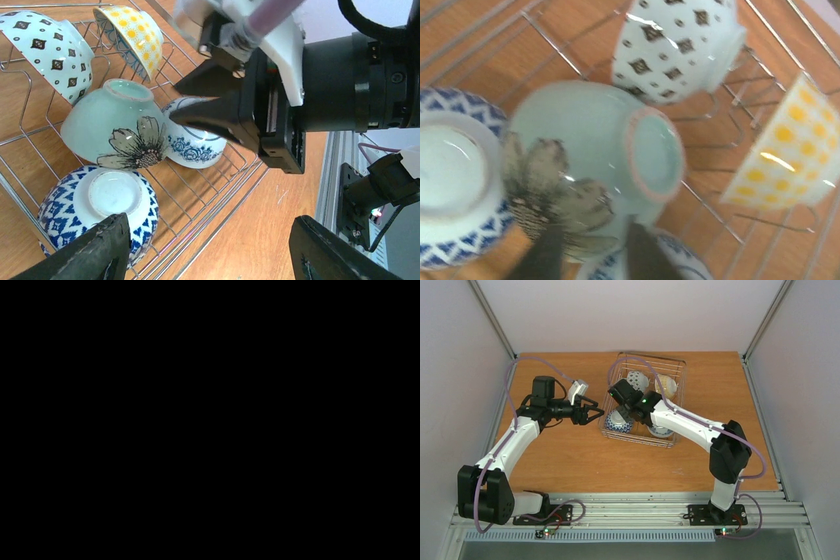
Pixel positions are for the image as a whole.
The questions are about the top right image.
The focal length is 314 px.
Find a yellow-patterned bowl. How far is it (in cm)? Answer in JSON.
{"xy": [786, 148], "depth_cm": 19.1}
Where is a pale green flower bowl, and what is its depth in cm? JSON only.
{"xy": [580, 156], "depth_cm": 16.1}
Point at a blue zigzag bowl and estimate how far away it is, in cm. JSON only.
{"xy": [429, 180], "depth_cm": 15.3}
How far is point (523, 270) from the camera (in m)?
0.063
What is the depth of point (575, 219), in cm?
16.2
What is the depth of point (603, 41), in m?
0.296
